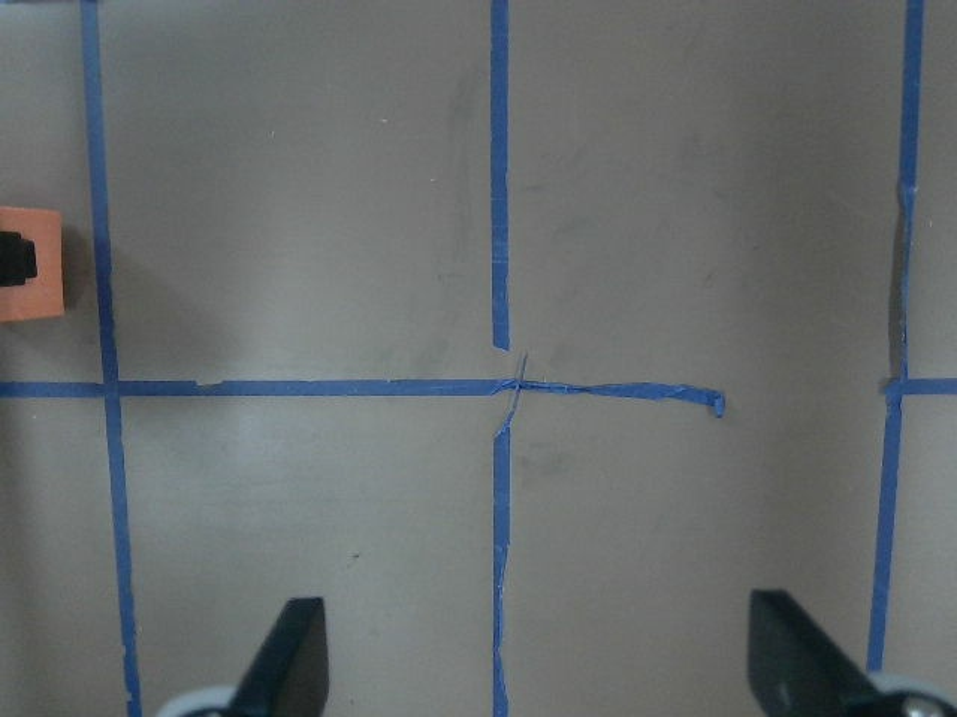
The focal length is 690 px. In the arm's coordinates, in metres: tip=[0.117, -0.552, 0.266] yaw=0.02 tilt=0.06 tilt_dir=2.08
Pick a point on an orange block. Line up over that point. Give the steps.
Orange block: pixel (38, 299)
Where the gripper would land: (516, 430)
Error right in the picture ≈ -0.273 m
Error up in the picture ≈ 0.087 m
Picture right, in the arm's axes = (cos(yaw), sin(yaw)) = (cos(0.02), sin(0.02)) = (1.000, 0.020)
Picture up, in the arm's axes = (-sin(yaw), cos(yaw)) = (-0.020, 1.000)
Move = error right × picture right + error up × picture up = -0.273 × (1.000, 0.020) + 0.087 × (-0.020, 1.000) = (-0.275, 0.082) m
Goal = tip + move = (0.117, -0.552) + (-0.275, 0.082) = (-0.158, -0.470) m
Distance to move = √((-0.275)² + 0.082²) = 0.287 m
Lined up already (within 0.02 m)? 0.287 ≥ 0.02, so no
